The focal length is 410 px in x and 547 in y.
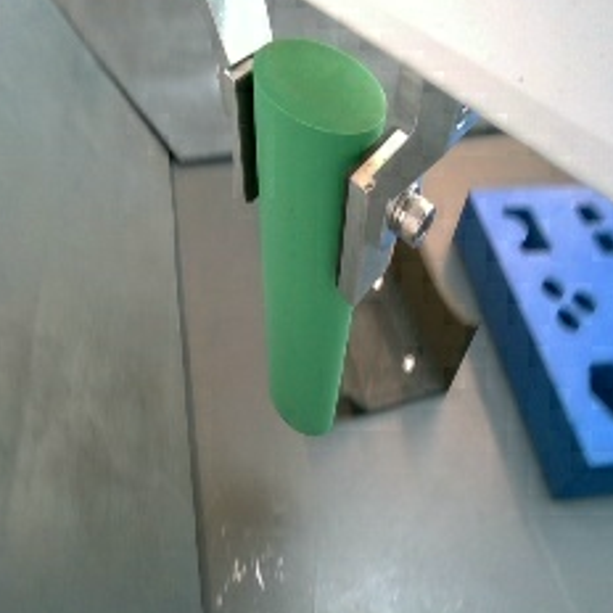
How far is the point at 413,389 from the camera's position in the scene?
14.28 inches

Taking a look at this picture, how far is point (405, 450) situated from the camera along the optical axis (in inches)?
13.43

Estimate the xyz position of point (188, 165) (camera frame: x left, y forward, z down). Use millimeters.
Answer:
(146, 506, -132)

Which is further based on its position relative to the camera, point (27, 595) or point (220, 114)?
point (220, 114)

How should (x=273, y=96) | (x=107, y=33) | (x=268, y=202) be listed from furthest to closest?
(x=107, y=33) → (x=268, y=202) → (x=273, y=96)

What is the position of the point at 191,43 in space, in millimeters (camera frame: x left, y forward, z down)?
(143, 504, -246)

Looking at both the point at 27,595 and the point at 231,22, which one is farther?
the point at 27,595

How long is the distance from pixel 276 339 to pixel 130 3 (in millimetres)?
466

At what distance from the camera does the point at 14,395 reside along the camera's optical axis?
0.231 m

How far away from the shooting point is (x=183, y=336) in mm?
379

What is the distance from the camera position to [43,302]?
0.273 m

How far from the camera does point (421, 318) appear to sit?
1.260ft

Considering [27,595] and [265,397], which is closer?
[27,595]

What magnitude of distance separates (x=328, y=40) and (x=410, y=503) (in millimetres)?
435

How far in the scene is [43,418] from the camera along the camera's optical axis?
0.779 feet

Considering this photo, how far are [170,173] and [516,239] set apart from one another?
0.381 metres

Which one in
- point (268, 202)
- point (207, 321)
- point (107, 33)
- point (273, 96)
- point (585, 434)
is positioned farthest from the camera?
point (107, 33)

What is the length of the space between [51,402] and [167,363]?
0.101m

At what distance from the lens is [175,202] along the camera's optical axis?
471 millimetres

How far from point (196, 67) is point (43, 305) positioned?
0.328 metres

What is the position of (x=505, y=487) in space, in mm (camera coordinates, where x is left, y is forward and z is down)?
(-158, 332, 108)

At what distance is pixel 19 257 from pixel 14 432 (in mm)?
101

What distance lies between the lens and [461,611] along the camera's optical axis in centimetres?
28.5
